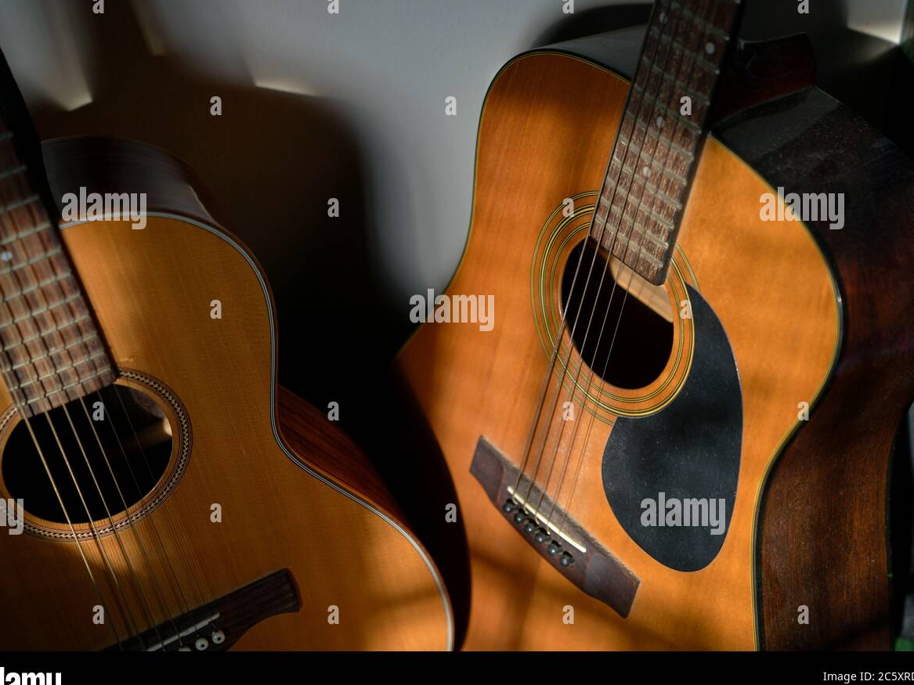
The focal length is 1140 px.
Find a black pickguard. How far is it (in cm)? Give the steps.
Position in the image: (682, 451)
Edge pixels: (654, 557), (713, 311)
Size in the image = √((713 - 654)² + (557 - 311)²) = 253 px
True size ≈ 14.7 cm
Distance from the camera = focal length × true size / size in the image = 1140 × 14.7 / 253 = 66.2 cm
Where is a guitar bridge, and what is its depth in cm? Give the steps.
Position in the image: (220, 619)
Edge pixels: (106, 650), (295, 589)
Size in the image = √((295 - 106)² + (650 - 589)²) = 199 px
True size ≈ 12.7 cm
Distance from the camera = focal length × true size / size in the image = 1140 × 12.7 / 199 = 72.8 cm
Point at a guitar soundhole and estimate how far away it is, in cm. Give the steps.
Position in the image: (88, 457)
Edge pixels: (7, 488), (170, 424)
Size in the image = √((170 - 7)² + (488 - 424)²) = 175 px
True size ≈ 10.7 cm
Distance from the camera = focal length × true size / size in the image = 1140 × 10.7 / 175 = 69.7 cm
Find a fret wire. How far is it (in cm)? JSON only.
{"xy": [35, 312], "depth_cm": 60.6}
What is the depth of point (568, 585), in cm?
75.2
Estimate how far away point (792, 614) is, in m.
0.67
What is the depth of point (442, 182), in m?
0.84
